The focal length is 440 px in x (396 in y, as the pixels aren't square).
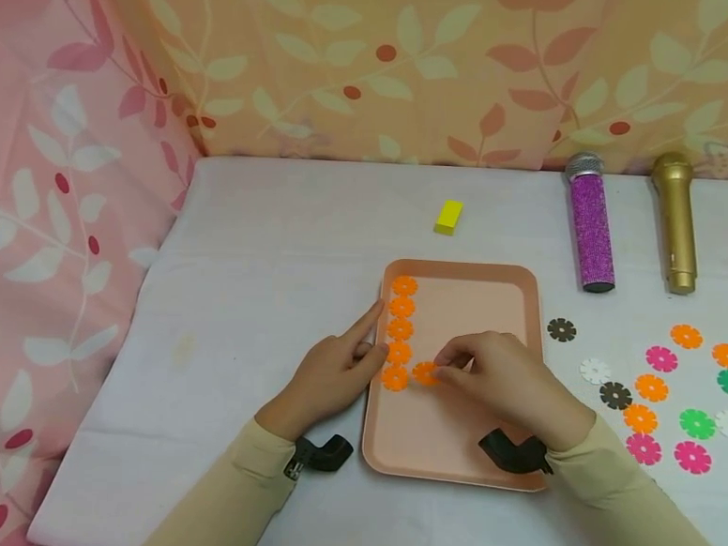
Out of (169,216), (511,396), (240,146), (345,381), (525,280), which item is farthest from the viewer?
(240,146)

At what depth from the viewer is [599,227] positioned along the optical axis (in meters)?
0.57

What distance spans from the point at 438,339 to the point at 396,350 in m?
0.05

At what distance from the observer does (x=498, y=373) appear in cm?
39.5

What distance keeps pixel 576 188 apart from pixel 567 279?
0.14m

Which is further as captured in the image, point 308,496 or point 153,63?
point 153,63

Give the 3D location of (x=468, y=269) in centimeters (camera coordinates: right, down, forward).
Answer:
(13.4, -0.6, 56.2)

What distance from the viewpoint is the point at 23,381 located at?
43.8 cm

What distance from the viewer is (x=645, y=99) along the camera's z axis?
1.797 feet

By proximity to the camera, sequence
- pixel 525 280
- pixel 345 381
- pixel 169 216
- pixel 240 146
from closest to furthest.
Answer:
1. pixel 345 381
2. pixel 525 280
3. pixel 169 216
4. pixel 240 146

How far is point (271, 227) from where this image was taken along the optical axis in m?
0.65

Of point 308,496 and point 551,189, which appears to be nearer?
point 308,496

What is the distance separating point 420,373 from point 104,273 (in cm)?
38.2

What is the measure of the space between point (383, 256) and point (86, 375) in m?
0.40

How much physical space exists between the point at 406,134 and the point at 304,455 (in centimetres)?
48.7

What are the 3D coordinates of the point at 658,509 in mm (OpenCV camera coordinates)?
(211, 188, 325)

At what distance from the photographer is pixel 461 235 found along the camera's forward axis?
24.56 inches

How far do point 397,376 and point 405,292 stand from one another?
0.401 feet

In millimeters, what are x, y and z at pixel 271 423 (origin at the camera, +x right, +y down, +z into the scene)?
(-90, 163, 439)

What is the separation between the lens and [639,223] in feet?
2.01

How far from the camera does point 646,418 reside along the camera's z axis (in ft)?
1.58

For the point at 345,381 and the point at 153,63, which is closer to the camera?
the point at 345,381

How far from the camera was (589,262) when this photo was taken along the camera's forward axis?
549mm
